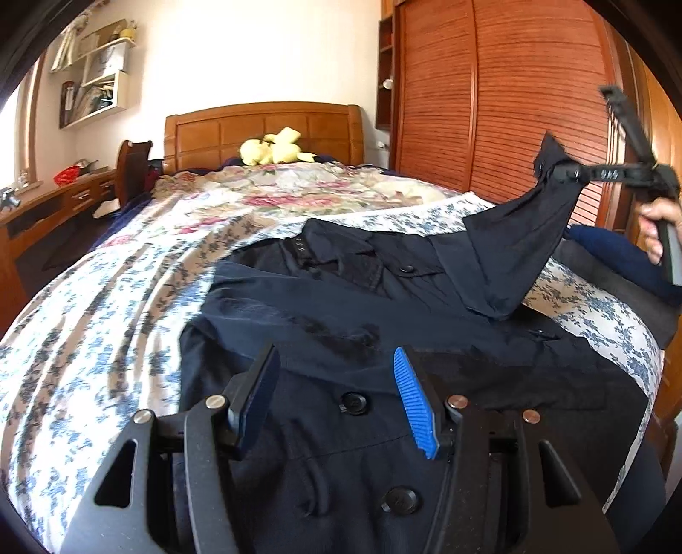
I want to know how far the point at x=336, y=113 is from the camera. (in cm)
167.7 centimetres

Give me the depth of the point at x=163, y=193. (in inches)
42.2 inches

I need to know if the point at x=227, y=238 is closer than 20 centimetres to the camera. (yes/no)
no

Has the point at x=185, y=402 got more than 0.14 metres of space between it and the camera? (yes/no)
yes

